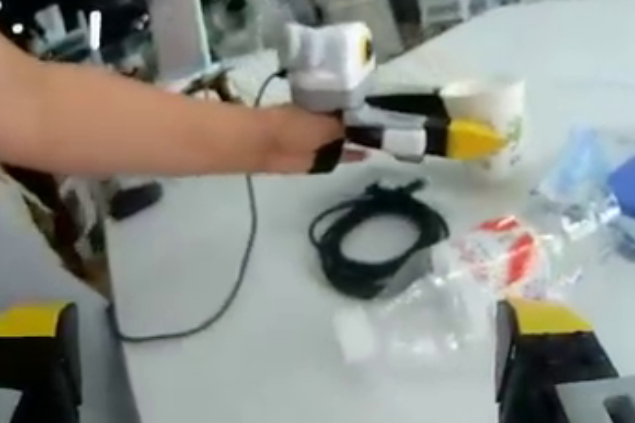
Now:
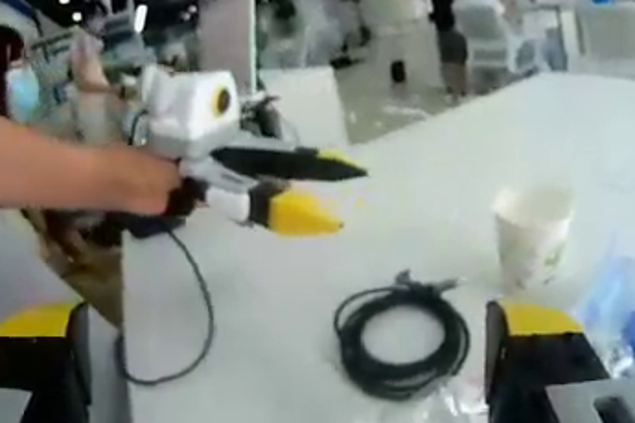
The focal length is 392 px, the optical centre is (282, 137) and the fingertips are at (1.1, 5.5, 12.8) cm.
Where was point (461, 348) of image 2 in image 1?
[440, 236]
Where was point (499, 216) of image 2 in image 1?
[450, 100]
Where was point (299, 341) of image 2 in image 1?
[281, 263]
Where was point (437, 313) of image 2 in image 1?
[411, 213]
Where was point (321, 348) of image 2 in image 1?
[302, 264]
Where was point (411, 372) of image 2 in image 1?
[391, 268]
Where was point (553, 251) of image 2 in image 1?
[511, 124]
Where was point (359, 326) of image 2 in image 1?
[337, 239]
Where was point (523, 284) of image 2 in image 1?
[490, 164]
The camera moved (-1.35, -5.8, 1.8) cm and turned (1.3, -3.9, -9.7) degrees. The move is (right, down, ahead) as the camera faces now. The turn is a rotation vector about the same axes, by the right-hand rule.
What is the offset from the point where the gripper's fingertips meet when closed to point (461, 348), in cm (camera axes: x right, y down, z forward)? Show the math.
In image 1: (440, 236)
Lens distortion: too large to triangulate
Depth ≈ 23.9 cm
Right of the camera ≈ 13.3 cm
Down from the camera ≈ 15.7 cm
From the fingertips = (right, down, depth) - fingertips = (13.3, 15.7, 23.9) - (1.1, 5.5, 12.8) = (12.2, 10.2, 11.1) cm
Would the fingertips close on that exact spot? no
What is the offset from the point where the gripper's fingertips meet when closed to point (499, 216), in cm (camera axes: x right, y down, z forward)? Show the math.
In image 1: (450, 100)
Lens distortion: too large to triangulate
Depth ≈ 26.8 cm
Right of the camera ≈ 16.9 cm
Down from the camera ≈ 6.1 cm
From the fingertips = (right, down, depth) - fingertips = (16.9, 6.1, 26.8) - (1.1, 5.5, 12.8) = (15.8, 0.6, 14.0) cm
Would the fingertips close on that exact spot? no
